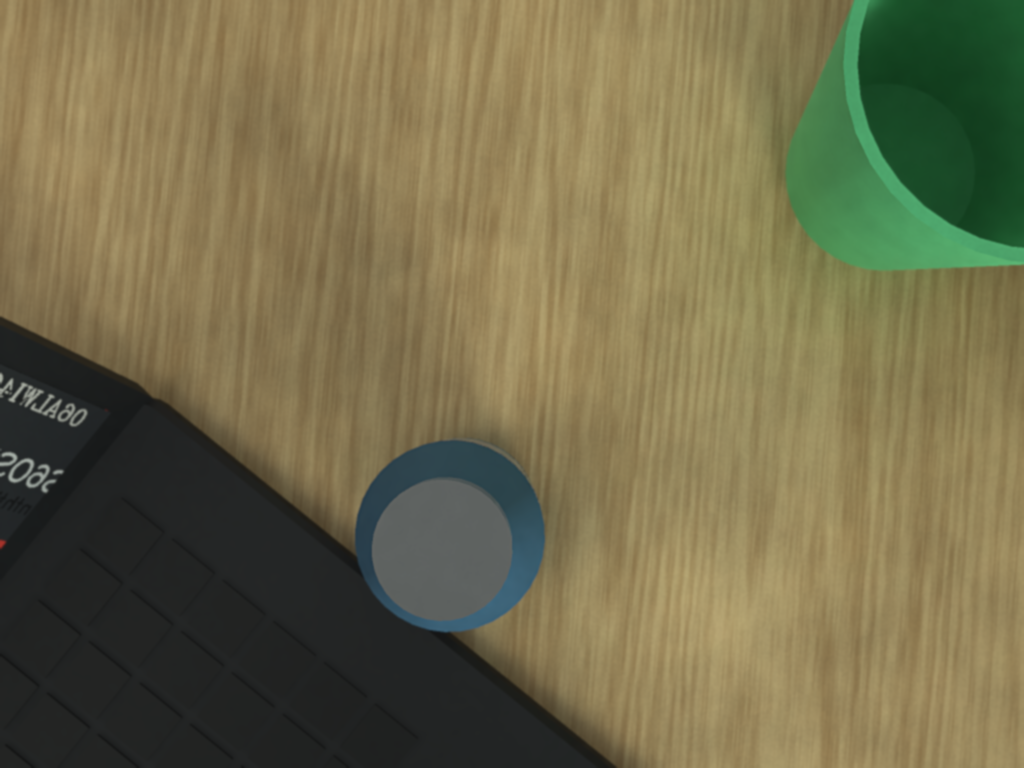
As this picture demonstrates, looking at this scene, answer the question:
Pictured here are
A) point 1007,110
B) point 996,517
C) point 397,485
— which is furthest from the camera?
point 996,517

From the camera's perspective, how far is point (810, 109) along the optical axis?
30.8 centimetres

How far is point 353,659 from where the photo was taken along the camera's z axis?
343 millimetres

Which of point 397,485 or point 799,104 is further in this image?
point 799,104

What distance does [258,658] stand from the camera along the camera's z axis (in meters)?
0.34

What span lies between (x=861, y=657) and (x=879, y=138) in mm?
156

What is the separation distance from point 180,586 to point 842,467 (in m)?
0.20

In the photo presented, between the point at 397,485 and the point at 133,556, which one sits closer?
the point at 397,485

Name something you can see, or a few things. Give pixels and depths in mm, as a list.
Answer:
- bottle (450, 534): 253 mm

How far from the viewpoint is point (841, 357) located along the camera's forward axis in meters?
0.36

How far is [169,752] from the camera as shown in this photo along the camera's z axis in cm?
34.2

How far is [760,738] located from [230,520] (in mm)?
170

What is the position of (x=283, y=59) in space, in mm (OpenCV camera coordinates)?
(-70, -99, 362)

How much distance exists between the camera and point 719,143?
36.1 cm

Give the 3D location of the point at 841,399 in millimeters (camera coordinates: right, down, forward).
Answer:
(100, 5, 358)

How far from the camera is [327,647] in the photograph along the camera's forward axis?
0.34 m

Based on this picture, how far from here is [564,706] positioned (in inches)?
13.97

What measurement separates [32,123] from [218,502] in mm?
130
